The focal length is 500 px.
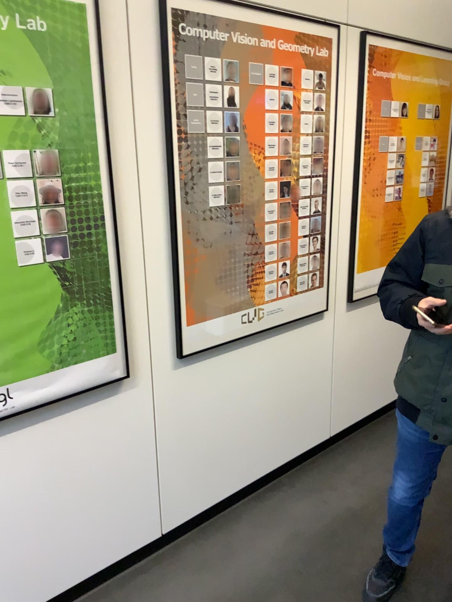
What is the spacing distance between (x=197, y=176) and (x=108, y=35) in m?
0.54

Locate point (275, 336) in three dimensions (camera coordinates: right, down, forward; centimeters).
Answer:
(23, 19, 232)

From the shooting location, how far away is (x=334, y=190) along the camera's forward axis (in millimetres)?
2410

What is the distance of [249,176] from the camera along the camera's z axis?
201 centimetres

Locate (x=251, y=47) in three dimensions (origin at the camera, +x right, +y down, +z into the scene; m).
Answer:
(0.10, -0.93, 1.89)

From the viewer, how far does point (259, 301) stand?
218cm

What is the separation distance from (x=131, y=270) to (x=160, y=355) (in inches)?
14.3

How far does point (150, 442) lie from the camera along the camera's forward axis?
77.7 inches

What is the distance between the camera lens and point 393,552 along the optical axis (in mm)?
1908

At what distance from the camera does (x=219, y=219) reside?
1947mm

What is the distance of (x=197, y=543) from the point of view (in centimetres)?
215

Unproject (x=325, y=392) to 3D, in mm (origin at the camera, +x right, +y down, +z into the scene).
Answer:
(539, 531, 2701)

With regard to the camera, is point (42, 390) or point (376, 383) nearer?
point (42, 390)

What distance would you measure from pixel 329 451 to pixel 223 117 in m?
1.87

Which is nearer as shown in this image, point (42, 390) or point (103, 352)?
point (42, 390)

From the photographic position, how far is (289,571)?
6.58ft

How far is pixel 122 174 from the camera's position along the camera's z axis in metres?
1.67

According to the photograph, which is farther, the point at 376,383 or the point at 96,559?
the point at 376,383

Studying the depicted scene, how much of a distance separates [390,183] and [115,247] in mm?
1630

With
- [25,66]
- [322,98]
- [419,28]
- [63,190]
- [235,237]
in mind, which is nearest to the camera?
[25,66]

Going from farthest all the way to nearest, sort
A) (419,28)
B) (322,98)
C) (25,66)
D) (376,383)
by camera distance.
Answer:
(376,383) → (419,28) → (322,98) → (25,66)

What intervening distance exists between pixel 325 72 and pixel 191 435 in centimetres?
167

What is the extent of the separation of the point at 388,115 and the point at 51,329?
195 cm
